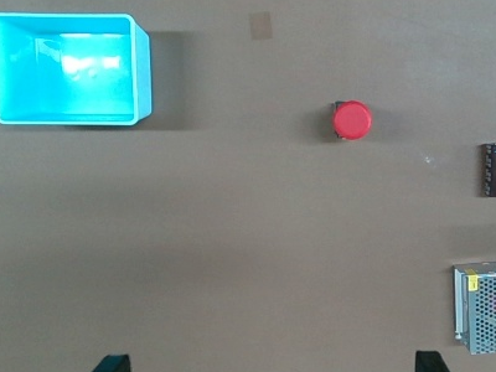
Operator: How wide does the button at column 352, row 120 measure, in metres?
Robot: 0.041
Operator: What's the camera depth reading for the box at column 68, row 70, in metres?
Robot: 0.539
